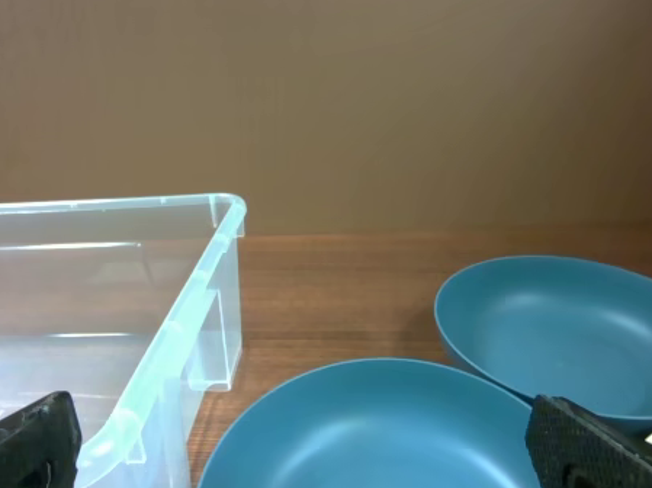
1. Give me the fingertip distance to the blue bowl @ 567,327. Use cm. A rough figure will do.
38 centimeters
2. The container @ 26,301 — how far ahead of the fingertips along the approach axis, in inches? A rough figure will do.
12 inches
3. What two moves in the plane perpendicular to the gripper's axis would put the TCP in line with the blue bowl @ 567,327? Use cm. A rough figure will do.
right: 22 centimeters / down: 16 centimeters
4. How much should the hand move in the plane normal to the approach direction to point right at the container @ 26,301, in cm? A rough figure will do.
left: 27 centimeters / down: 15 centimeters
